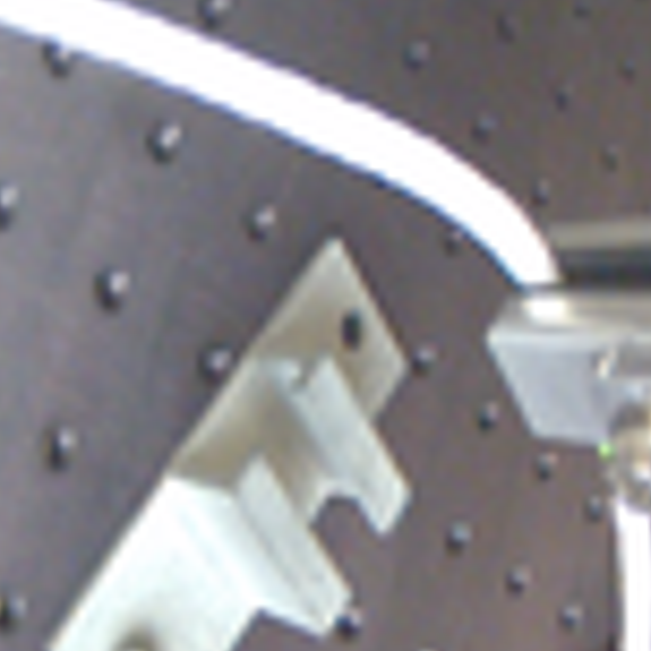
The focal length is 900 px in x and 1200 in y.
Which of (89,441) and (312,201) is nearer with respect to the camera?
(89,441)

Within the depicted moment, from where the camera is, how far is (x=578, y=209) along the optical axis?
0.250m

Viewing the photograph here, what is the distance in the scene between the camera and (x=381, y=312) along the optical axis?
20.7cm

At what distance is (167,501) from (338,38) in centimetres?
8.8

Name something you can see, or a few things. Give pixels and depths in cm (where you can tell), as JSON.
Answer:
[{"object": "cable", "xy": [192, 72]}, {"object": "clip", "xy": [252, 526], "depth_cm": 15.4}]

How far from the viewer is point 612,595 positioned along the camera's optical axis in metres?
0.256

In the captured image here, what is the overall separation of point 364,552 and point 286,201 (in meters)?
0.062

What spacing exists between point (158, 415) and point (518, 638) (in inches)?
4.46

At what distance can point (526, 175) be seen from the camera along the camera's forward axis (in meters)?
0.238

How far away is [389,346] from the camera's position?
0.204 meters

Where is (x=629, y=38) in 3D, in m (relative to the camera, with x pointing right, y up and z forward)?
(0.096, 0.068, 0.269)

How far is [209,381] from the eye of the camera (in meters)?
0.181

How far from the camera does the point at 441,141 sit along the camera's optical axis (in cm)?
22.0

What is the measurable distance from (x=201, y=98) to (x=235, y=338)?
0.124ft

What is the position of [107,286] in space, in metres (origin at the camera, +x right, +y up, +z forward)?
(-0.042, 0.006, 0.170)

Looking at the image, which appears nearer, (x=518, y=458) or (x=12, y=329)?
(x=12, y=329)

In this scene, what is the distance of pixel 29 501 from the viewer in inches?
6.24

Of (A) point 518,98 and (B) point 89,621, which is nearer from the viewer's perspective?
(B) point 89,621
